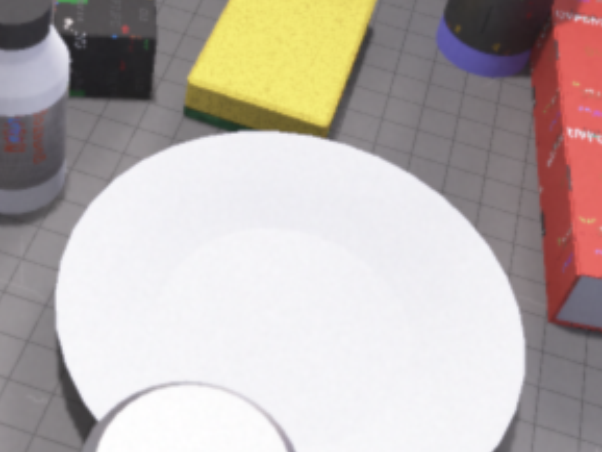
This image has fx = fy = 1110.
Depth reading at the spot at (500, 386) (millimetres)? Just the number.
426
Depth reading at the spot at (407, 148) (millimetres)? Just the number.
528
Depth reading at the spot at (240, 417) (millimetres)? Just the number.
266
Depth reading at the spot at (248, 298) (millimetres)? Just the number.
450
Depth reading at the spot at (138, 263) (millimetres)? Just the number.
444
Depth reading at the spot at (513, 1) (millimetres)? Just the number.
534
